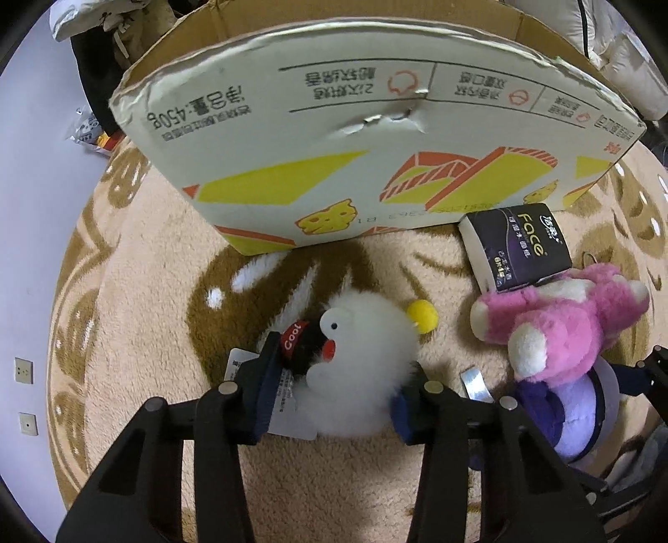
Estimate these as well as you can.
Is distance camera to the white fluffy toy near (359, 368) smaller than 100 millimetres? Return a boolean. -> True
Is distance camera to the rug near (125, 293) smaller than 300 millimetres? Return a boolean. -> True
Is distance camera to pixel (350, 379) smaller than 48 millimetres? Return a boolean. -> False
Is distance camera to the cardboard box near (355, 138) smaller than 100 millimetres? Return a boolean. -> True
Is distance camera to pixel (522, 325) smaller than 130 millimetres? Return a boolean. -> True
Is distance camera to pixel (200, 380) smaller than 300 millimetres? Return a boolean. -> True
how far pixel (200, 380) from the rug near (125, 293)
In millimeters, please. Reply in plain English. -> Going straight from pixel (200, 380) to the rug near (125, 293) covers 94 millimetres.
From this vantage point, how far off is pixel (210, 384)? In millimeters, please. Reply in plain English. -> In camera coordinates, pixel (210, 384) has a depth of 120 millimetres.
